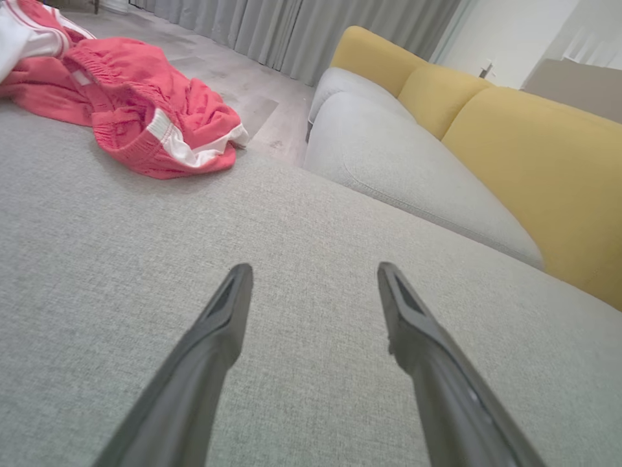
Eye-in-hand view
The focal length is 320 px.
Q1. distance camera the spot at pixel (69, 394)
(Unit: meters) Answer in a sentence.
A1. The spot at pixel (69, 394) lies at roughly 0.132 m from the camera.

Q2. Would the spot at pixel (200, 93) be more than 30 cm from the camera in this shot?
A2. Yep

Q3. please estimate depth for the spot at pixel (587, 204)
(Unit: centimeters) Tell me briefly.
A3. The spot at pixel (587, 204) sits 73.4 cm from the camera.

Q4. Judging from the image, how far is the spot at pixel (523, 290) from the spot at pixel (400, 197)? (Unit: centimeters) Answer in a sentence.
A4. A string stretched from the spot at pixel (523, 290) to the spot at pixel (400, 197) would measure 30.6 cm.

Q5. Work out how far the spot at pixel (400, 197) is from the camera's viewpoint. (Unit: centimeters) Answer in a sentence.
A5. Measured from the camera, the spot at pixel (400, 197) is 63.5 cm away.

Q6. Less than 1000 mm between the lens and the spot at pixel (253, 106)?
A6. Nope

